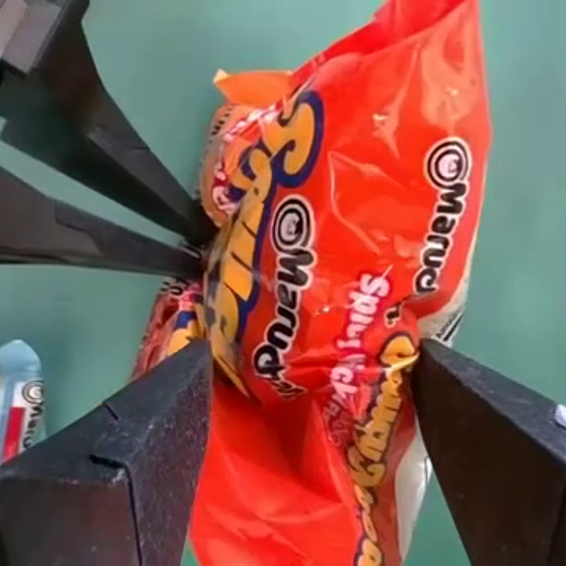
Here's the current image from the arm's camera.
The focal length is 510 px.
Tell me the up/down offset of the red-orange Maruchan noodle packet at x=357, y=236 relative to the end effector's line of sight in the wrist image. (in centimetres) 3.0 up
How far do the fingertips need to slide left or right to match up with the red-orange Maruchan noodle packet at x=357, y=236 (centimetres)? 0.5 to the right
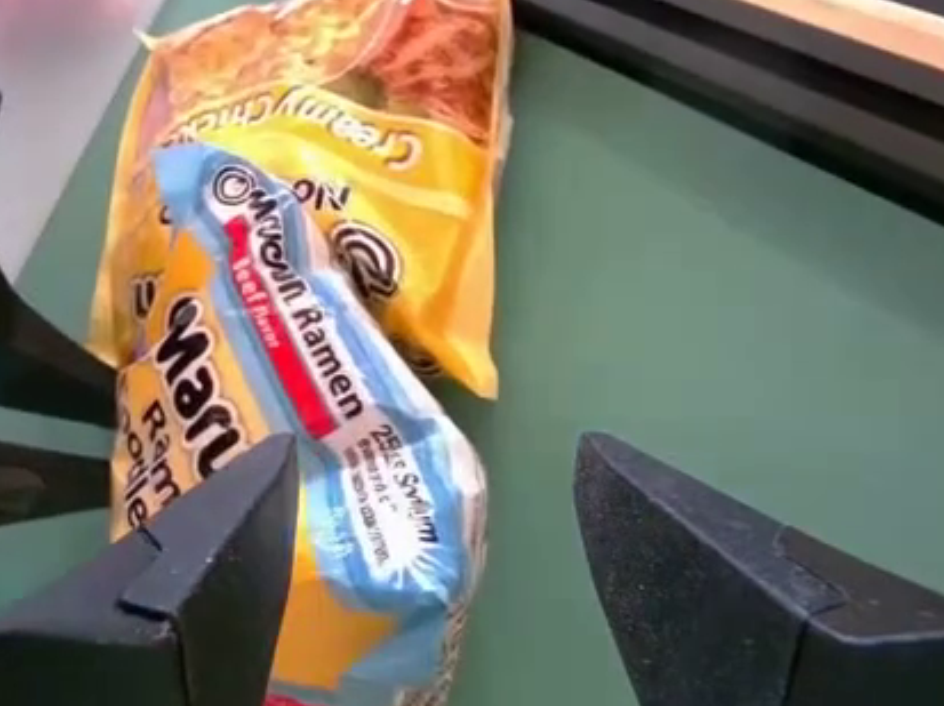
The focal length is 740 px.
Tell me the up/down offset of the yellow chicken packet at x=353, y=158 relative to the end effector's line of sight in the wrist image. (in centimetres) 3.6 up
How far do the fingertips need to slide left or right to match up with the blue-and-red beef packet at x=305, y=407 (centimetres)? 2.6 to the left
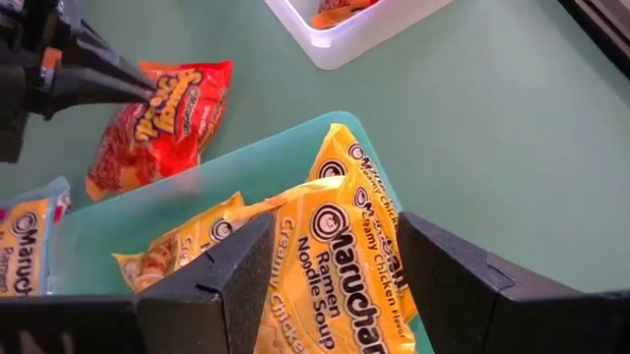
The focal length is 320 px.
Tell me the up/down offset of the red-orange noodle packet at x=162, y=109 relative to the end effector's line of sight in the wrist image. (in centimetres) 0.9 up
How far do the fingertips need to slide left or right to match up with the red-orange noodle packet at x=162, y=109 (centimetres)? 15.4 to the left
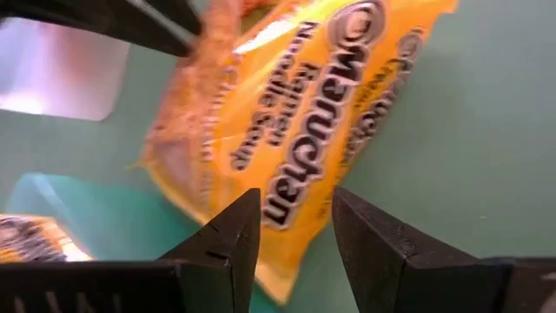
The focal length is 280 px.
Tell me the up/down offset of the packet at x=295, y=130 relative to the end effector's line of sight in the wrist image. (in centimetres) 2.4 up
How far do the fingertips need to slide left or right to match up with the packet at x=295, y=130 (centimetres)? 0.2 to the left
